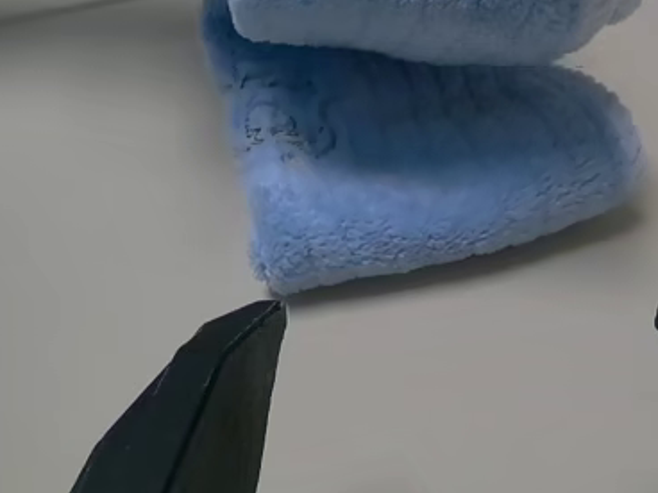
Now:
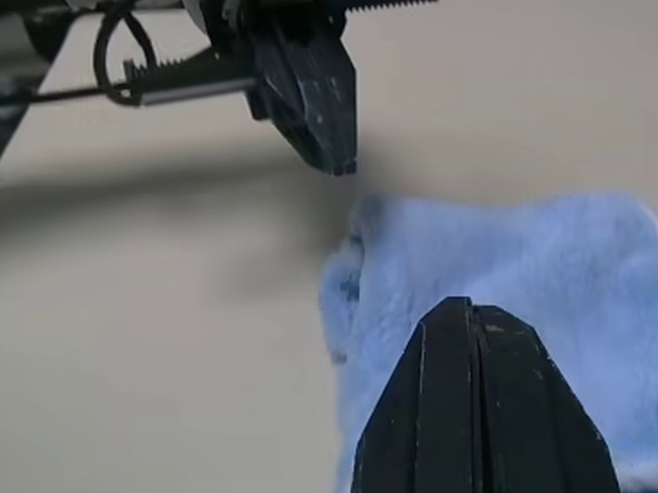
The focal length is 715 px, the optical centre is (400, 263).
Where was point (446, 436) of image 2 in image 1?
on the gripper
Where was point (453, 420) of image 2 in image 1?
on the gripper
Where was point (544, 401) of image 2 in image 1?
on the gripper
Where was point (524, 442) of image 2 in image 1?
on the gripper
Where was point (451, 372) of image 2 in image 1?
on the gripper
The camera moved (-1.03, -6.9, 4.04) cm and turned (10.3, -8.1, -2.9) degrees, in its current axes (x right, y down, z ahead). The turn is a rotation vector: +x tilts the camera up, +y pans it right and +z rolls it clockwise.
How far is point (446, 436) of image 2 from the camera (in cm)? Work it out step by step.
In image 1: it moves with the camera, so can't triangulate
Estimated depth: about 8.7 cm
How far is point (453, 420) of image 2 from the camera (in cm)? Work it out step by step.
In image 1: it moves with the camera, so can't triangulate
Estimated depth: about 9.0 cm
